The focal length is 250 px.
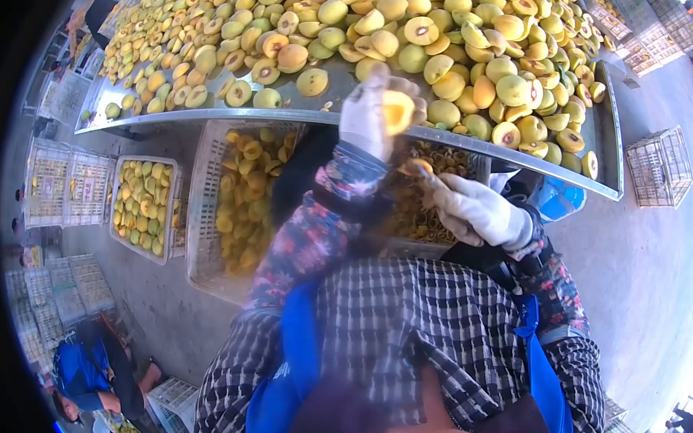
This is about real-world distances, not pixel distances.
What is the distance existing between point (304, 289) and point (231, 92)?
0.446m

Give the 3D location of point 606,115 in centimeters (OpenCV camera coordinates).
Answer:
(64.8, -27.8, 33.5)

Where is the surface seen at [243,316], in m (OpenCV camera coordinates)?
(-0.120, 0.110, 0.250)

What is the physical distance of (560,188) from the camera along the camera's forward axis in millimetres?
556

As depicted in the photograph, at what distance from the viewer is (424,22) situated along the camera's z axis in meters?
0.335

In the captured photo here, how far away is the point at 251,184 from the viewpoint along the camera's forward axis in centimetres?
74.7

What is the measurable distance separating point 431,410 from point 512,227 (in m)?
0.219

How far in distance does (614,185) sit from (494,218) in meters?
0.477

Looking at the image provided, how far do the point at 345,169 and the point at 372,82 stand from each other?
101 millimetres

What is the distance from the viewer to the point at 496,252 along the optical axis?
0.303 m

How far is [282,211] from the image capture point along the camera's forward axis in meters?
0.463

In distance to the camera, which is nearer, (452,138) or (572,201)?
(452,138)

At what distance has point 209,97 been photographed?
0.518 meters

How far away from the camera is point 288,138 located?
0.729 m

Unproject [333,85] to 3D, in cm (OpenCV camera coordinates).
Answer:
(-3.5, -26.3, 45.9)

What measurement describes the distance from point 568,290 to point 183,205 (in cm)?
113.8

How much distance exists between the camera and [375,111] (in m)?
0.249

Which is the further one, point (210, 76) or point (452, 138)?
point (210, 76)

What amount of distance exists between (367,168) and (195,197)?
674 mm

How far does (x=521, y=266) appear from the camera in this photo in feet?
0.902
